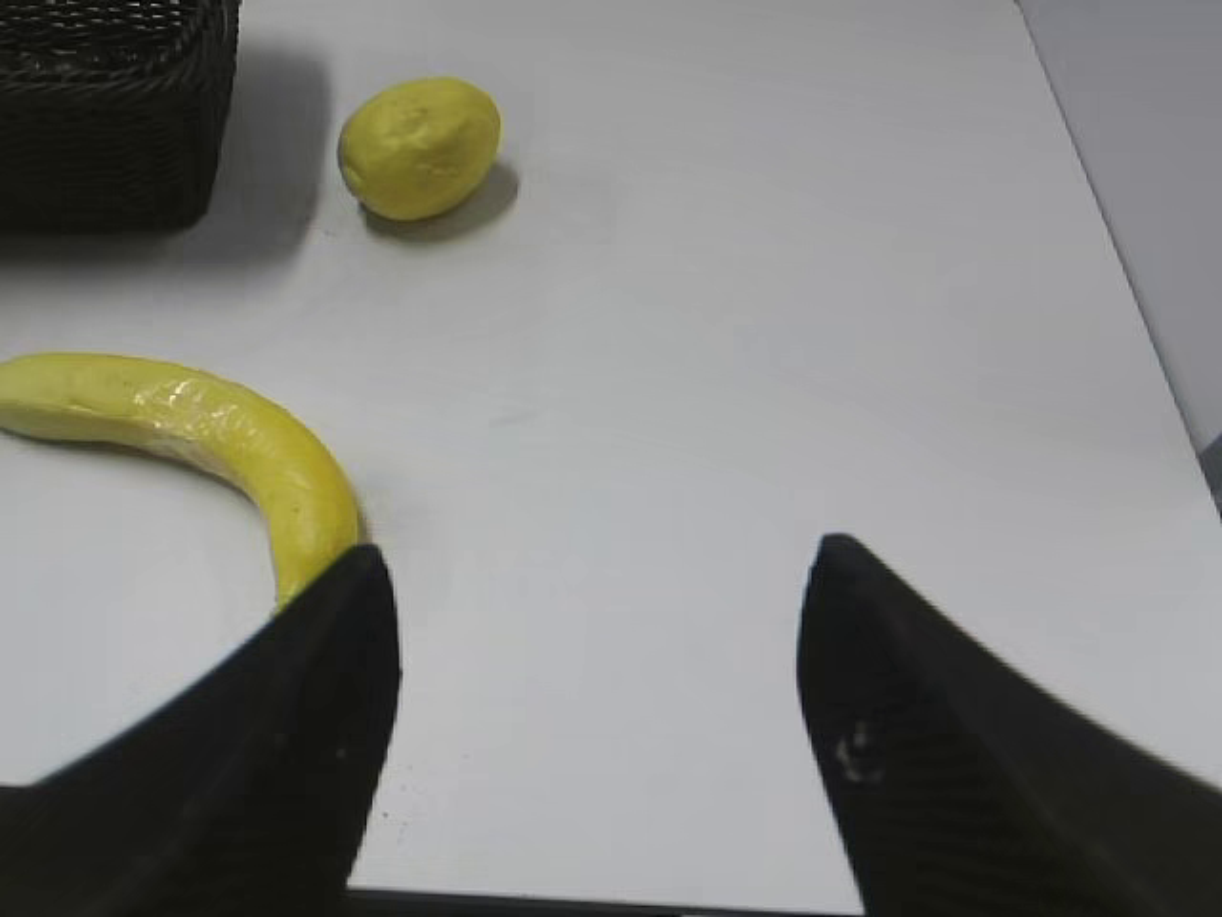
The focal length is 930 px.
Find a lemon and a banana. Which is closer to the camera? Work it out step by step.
Lemon: at (419, 146), depth: about 42.3 cm
Banana: at (201, 442), depth: about 34.1 cm
Depths: 34.1 < 42.3
Closer to the camera: banana
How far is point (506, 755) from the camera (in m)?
0.311
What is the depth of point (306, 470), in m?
0.330
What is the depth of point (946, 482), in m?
0.381
